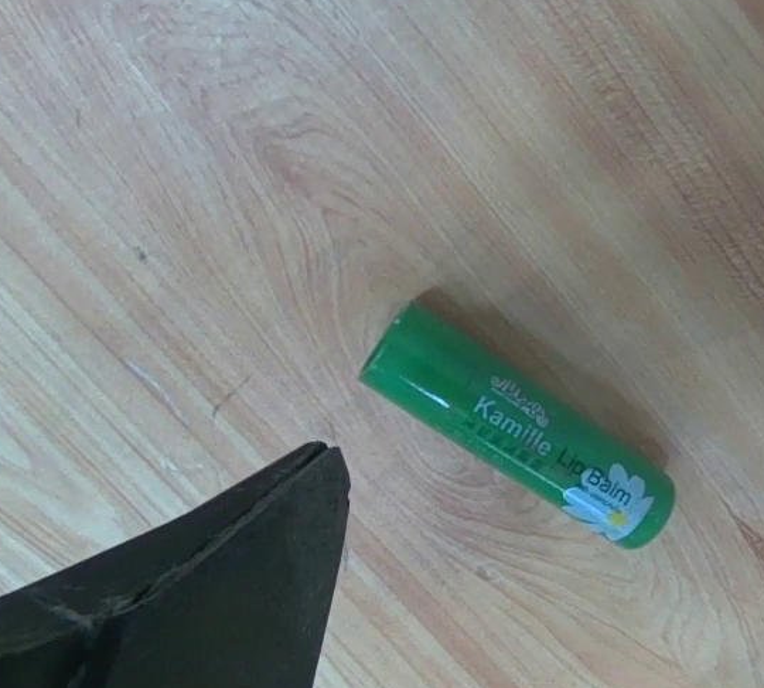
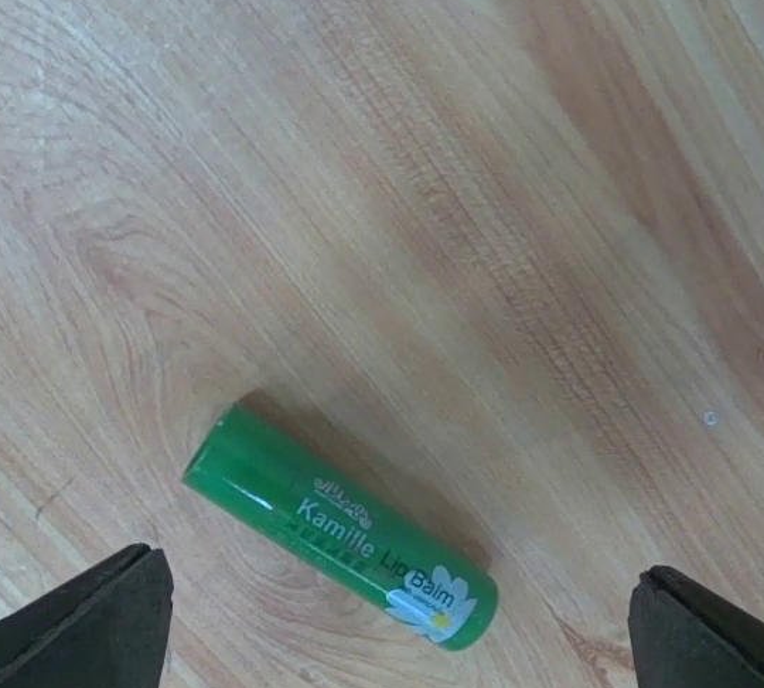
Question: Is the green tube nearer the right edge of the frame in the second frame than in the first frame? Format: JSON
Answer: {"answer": "no"}

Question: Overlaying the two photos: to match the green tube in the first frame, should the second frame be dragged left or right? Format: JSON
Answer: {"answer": "right"}

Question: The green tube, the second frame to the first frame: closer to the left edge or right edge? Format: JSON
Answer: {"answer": "right edge"}

